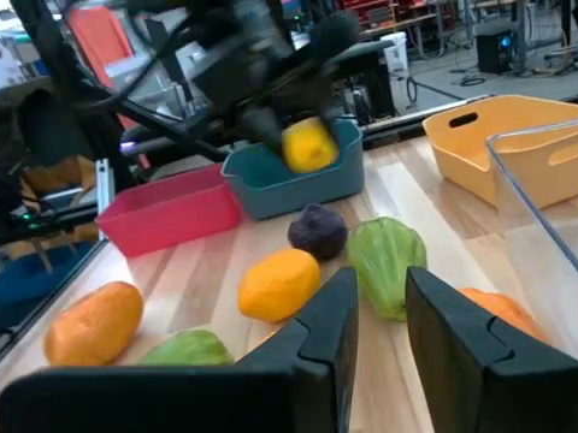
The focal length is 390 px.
Query: Once the photo is flipped left to right, which side of the frame holds the orange basket at x=552, y=158, right or left?
Result: left
Query: For someone standing across from the camera and looking straight back at it, is the yellow fruit at x=282, y=280 to the right or left of the green squash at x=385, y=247?
Result: right
Query: Would turning the camera to the left make the green squash drift toward the edge of the frame?
Result: yes
